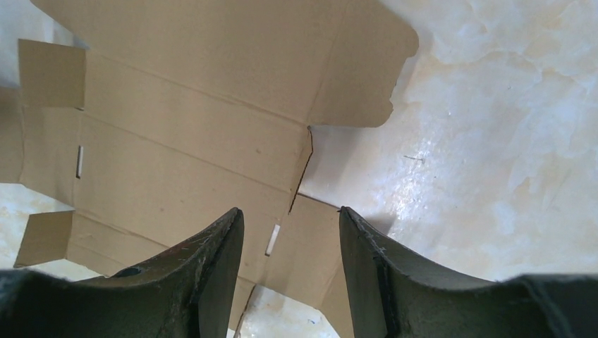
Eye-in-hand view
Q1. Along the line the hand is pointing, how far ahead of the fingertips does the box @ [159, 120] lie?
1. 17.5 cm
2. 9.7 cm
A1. 2

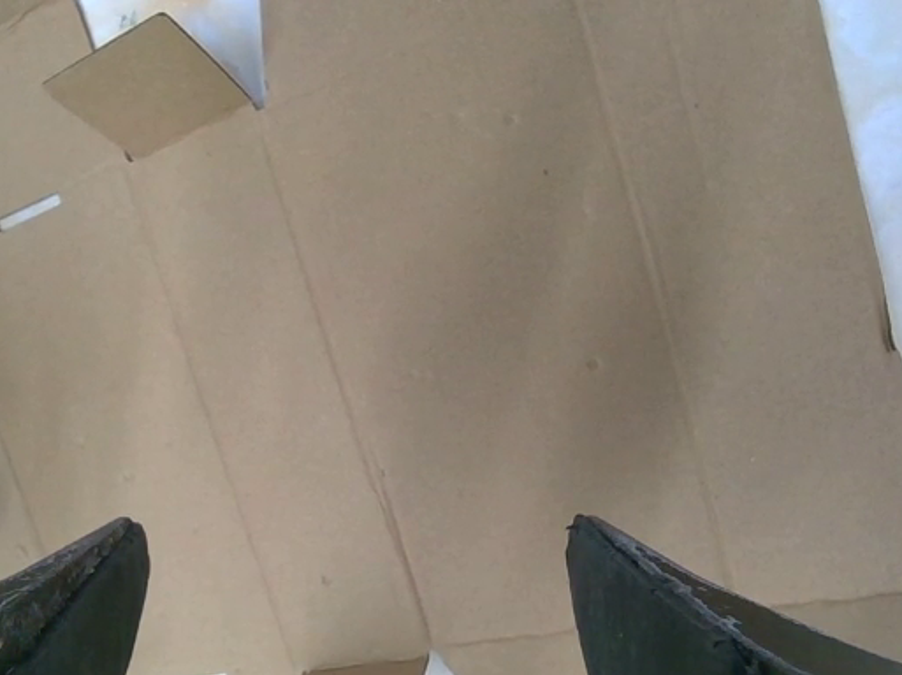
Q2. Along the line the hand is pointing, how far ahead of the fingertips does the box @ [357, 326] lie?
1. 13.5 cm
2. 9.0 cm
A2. 2

